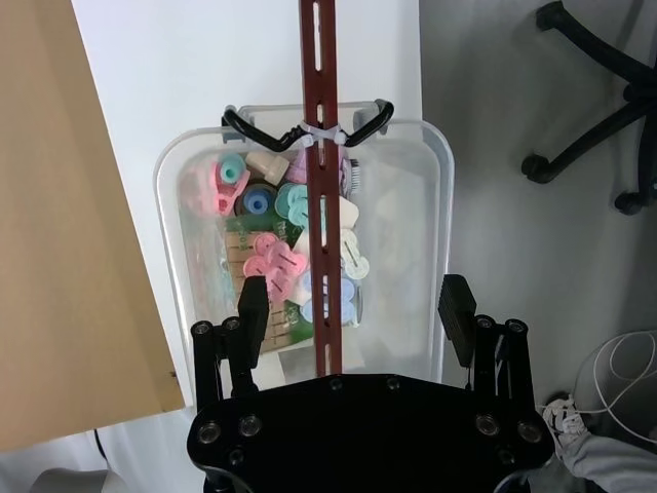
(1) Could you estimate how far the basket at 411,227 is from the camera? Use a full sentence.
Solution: The basket at 411,227 appears at a camera distance of 44.6 centimeters.
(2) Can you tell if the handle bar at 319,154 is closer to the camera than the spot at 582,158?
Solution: Yes
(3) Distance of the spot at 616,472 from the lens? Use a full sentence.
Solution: The spot at 616,472 is at a depth of 117.0 centimeters.
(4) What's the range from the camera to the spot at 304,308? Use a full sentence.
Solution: The z-distance from the camera to the spot at 304,308 is 41.2 centimeters.
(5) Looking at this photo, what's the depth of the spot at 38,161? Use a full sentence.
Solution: From the lens, the spot at 38,161 is about 38.6 centimeters away.
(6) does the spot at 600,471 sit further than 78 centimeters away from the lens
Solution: Yes
